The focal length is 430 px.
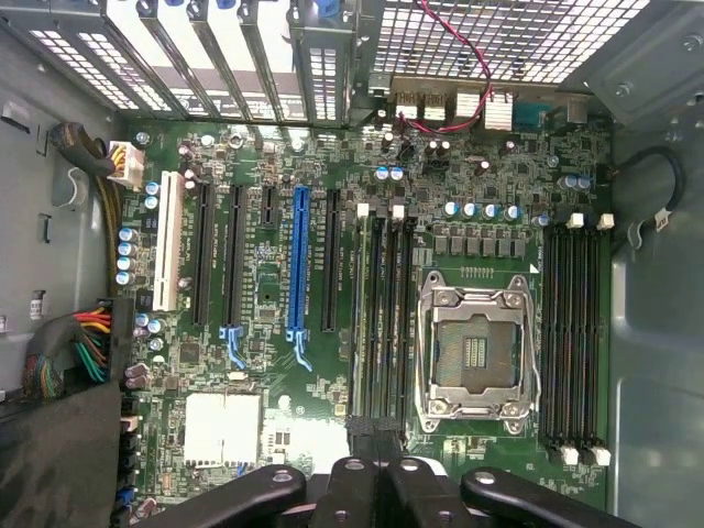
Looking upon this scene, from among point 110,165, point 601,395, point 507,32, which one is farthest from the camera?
point 601,395

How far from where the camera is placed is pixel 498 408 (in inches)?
10.92

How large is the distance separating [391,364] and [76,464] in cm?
17.7

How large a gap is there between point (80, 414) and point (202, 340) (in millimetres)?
80

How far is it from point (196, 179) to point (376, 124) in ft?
0.40

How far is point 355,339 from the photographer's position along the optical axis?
27.9 centimetres

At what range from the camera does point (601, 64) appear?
22.7cm

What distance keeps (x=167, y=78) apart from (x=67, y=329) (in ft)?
0.46

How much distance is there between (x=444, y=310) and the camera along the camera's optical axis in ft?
0.90

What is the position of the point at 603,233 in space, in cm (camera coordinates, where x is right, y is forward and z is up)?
(16.4, 27.9, 2.3)

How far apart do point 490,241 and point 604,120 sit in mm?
119

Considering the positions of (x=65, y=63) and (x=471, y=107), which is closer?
(x=65, y=63)

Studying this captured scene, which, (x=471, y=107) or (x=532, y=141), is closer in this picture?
(x=471, y=107)

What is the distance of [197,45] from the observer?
0.20 m

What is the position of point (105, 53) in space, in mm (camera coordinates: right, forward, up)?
(-117, 203, 103)

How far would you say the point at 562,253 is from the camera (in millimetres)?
283

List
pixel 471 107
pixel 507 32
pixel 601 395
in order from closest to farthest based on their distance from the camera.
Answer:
1. pixel 507 32
2. pixel 471 107
3. pixel 601 395

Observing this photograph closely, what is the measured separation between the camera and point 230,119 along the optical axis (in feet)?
0.92

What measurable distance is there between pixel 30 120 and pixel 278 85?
0.12 m

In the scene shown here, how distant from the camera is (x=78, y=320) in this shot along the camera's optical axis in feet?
0.75

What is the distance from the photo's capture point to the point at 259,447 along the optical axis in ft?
0.89

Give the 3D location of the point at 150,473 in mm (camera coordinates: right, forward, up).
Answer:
(-127, 271, -129)

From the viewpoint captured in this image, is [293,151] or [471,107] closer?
[471,107]
